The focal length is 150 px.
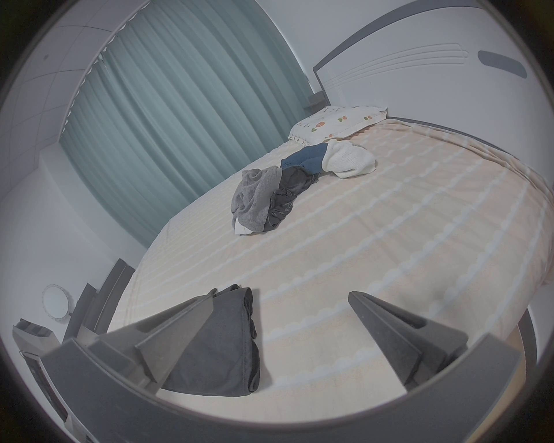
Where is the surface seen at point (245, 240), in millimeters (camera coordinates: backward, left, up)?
(-443, 92, -57)

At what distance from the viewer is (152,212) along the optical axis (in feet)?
5.720

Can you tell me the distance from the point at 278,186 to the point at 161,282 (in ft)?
2.158

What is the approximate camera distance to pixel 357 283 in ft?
0.673

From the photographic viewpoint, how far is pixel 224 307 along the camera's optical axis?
26.2cm

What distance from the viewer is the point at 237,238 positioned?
47.7cm

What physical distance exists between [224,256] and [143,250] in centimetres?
273.9

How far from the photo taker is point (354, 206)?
31.9 centimetres

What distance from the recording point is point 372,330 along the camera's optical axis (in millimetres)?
63

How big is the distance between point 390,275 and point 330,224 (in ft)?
0.542

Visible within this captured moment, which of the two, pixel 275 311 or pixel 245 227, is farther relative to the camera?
pixel 245 227

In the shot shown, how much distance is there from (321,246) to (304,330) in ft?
0.521

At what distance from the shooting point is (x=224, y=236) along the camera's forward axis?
1.730 feet

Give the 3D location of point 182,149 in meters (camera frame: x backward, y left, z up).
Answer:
(-1.360, 1.019, 0.787)

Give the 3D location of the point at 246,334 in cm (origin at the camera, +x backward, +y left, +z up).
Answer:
(-21.3, 5.0, -18.8)

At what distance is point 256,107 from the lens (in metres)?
1.214

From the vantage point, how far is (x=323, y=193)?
1.350 feet

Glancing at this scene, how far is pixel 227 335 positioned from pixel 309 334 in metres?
0.142

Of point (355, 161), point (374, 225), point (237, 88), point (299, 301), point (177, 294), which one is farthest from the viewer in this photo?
point (237, 88)

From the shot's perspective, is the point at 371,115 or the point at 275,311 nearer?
the point at 275,311

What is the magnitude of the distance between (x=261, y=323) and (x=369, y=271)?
20.4 centimetres

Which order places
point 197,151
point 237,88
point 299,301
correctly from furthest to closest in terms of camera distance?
point 197,151 → point 237,88 → point 299,301

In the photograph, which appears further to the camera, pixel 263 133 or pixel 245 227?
pixel 263 133
